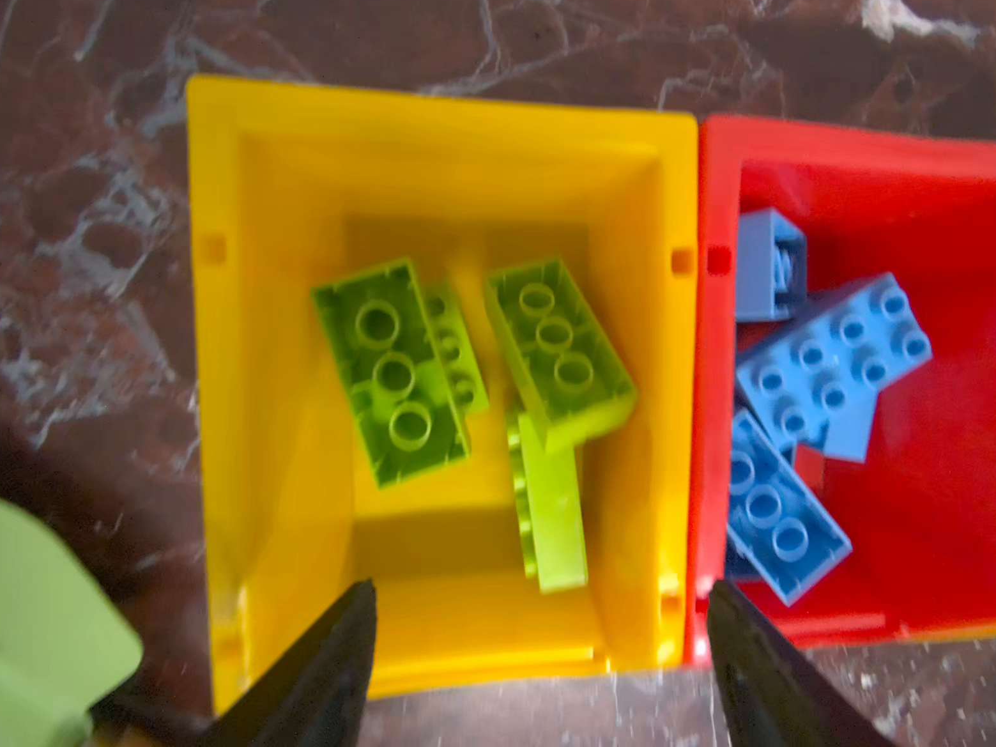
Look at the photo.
How far forward must the end effector still travel before its fingertips come level with the blue studded bricks located at (832, 358), in inches? Roughly is fine. Leave out the unit. 3
Relative to the gripper's current aim, how far over and up or down is the blue studded bricks located at (832, 358), in inches? Roughly is fine. Leave out the unit. Count left and up as positive. (-4, +1)
gripper to the red plastic bin located at (966, 445): go left or go right? right
Does the TCP fall short of the red plastic bin located at (966, 445) after 1 inch along its heading? Answer yes or no. Yes.
